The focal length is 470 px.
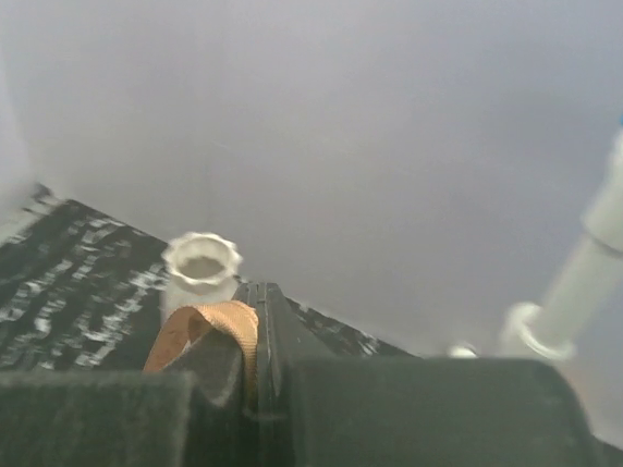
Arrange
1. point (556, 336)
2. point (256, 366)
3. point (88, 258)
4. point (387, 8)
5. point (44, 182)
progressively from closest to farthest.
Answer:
point (256, 366) → point (556, 336) → point (387, 8) → point (88, 258) → point (44, 182)

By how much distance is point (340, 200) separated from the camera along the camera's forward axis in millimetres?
615

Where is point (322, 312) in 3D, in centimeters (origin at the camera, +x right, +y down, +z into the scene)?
(1.5, 12.3, 74.0)

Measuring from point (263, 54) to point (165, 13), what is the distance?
137mm

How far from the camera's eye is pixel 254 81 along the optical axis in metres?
0.562

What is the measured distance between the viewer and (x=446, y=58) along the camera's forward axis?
1.564 ft

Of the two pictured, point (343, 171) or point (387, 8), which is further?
point (343, 171)

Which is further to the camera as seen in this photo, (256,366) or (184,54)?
(184,54)

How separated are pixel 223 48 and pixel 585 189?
0.422 m

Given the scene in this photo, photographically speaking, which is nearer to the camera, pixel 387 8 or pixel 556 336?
pixel 556 336

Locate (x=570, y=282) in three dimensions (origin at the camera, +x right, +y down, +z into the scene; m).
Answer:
(0.148, 0.028, 0.286)

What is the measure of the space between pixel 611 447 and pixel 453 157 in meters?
0.449

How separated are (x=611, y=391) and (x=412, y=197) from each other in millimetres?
353

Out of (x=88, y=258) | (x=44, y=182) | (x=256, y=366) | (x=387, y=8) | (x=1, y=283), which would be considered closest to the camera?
(x=256, y=366)

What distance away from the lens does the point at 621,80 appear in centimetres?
43.8

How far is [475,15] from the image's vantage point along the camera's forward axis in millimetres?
447

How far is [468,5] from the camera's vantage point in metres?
0.444

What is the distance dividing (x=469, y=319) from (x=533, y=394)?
2.143 feet

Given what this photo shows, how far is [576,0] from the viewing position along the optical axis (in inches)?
16.35

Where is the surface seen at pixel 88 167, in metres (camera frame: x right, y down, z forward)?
(-0.382, -0.114, 0.772)

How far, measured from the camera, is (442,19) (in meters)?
0.458

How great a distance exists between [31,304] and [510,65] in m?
0.677

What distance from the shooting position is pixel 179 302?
0.450 meters
